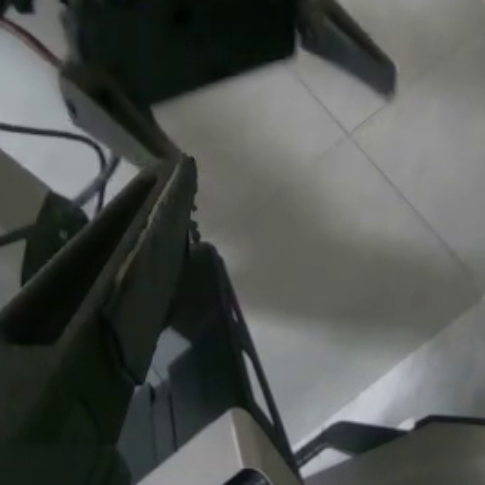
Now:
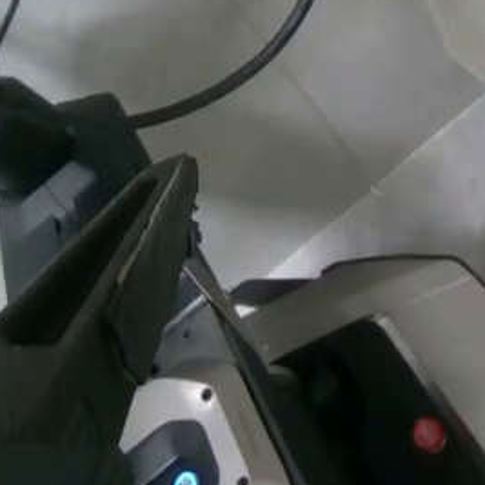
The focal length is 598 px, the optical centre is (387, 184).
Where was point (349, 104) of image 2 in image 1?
[466, 213]
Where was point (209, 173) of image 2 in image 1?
[319, 278]
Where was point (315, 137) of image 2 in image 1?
[428, 245]
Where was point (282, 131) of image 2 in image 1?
[394, 240]
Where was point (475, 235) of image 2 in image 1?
out of view
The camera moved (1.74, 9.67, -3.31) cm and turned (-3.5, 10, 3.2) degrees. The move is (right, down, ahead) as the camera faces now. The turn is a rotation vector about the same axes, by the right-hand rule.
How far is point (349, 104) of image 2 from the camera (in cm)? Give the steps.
Match in image 1: (466, 213)
Lens distortion: small
With the camera's turn undone = (466, 213) rotated by (3.5, -10, -3.2) degrees = (362, 175)
Disparity in y = 175 - 104 = 71 px
Pixels from centre = 175 - 184 = -9 px
Depth = (focal length * move down - pixels from centre * move ahead) / disparity = (598 * 9.67 - (-9) * (-3.31)) / 71 = (5782.66 - 29.79) / 71 = 5752.87 / 71 = 81.0 cm
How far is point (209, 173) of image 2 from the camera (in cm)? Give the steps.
Match in image 1: (319, 278)
Lens distortion: small
With the camera's turn undone = (319, 278) rotated by (3.5, -10, -3.2) degrees = (216, 250)
Disparity in y = 250 - 173 = 77 px
Pixels from centre = 250 - 184 = 66 px
Depth = (focal length * move down - pixels from centre * move ahead) / disparity = (598 * 9.67 - 66 * (-3.31)) / 77 = (5782.66 - (-218.46)) / 77 = 6001.12 / 77 = 77.9 cm
